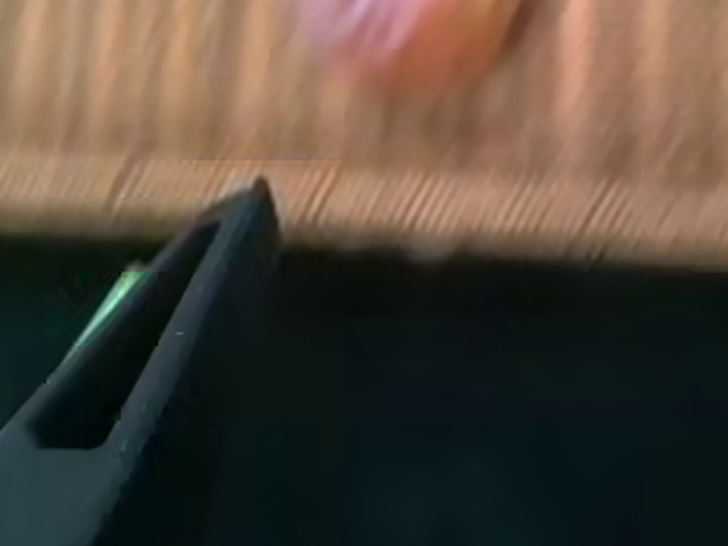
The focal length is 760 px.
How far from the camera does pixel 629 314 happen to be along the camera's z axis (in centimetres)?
25.1

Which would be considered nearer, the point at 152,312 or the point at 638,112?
the point at 152,312

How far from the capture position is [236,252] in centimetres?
11.7

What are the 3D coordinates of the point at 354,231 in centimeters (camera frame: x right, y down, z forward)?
(-0.2, -1.5, 27.3)

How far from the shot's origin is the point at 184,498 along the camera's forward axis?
9.5 centimetres

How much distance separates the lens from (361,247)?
27.2cm

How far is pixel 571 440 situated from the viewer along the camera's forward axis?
250 mm

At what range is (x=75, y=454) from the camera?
0.086 m

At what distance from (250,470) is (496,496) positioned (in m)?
0.086

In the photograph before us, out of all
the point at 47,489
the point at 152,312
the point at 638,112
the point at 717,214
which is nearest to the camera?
the point at 47,489

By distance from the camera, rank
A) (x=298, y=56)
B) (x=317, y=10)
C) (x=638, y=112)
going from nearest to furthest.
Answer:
(x=317, y=10)
(x=638, y=112)
(x=298, y=56)

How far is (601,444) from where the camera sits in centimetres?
24.8

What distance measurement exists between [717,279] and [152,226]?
0.200 meters

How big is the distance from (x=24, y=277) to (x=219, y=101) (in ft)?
0.315

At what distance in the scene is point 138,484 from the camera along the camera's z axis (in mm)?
84

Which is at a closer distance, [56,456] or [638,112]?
[56,456]

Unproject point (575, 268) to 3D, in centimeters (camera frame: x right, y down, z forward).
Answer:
(7.4, -0.2, 25.6)

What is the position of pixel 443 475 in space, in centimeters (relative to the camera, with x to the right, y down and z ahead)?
(2.8, 6.9, 25.8)

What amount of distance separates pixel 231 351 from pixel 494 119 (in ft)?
0.588

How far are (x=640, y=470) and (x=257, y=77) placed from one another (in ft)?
0.640

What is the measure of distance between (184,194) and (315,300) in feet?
0.242

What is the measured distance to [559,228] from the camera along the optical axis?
19.5 cm

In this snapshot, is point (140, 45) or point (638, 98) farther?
point (140, 45)
